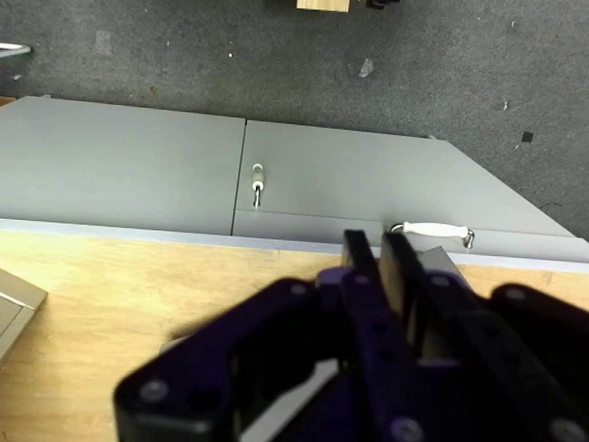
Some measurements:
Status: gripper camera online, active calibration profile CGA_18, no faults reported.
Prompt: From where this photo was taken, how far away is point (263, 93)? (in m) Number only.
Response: 1.51

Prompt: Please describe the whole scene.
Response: The camera looks down past a blurry dark gripper at a light wooden surface. Beyond its edge are grey panels with white and metal fittings, and past those is a dark grey floor with small bits of debris on it. Part of a beige box-like object shows at the left edge.

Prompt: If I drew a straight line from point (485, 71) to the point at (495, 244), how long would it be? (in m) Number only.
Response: 0.99

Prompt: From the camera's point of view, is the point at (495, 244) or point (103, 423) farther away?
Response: point at (495, 244)

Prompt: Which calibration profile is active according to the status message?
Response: CGA_18

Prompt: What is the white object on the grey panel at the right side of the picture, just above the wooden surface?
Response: A white handle

